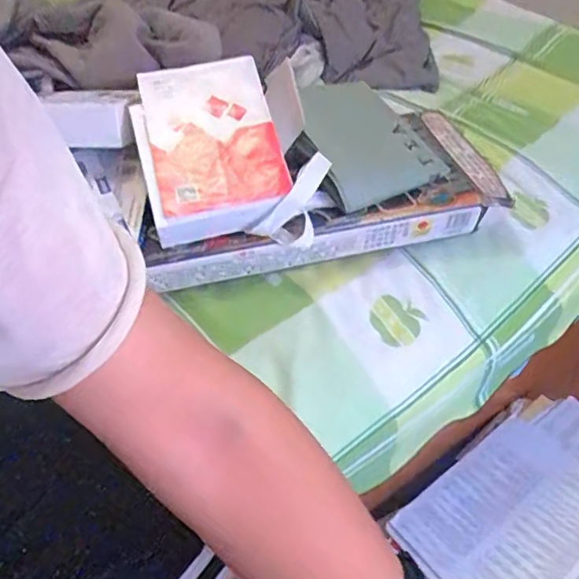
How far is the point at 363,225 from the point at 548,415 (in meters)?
0.525

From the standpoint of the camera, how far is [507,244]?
0.756 meters

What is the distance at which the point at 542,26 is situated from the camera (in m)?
1.035

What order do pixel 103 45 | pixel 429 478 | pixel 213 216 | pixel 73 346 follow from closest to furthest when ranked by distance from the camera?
pixel 73 346 < pixel 213 216 < pixel 103 45 < pixel 429 478

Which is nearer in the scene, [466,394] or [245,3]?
[466,394]

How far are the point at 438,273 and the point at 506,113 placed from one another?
0.337 m

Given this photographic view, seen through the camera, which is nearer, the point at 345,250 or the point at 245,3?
the point at 345,250

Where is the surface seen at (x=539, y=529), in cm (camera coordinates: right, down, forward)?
(34.7, 33.2, 82.2)

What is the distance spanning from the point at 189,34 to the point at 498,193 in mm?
458

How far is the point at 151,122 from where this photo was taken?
2.242ft

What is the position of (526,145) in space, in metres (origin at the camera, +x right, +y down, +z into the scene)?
(0.349, -0.211, 0.872)

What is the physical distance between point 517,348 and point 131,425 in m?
0.575

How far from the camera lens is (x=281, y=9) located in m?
0.932

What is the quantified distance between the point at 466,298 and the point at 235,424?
48.2 cm

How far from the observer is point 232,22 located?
34.21 inches

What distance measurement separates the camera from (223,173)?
2.144 ft

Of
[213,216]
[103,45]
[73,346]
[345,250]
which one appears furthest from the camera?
[103,45]

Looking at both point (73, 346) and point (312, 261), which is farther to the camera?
point (312, 261)

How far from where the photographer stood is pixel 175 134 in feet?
2.203

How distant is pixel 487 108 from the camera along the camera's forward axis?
0.916 m

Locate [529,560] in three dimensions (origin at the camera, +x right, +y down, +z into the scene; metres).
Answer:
(0.322, 0.363, 0.793)

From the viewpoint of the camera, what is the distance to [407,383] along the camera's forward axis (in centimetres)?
63.2

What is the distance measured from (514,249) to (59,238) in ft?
2.089
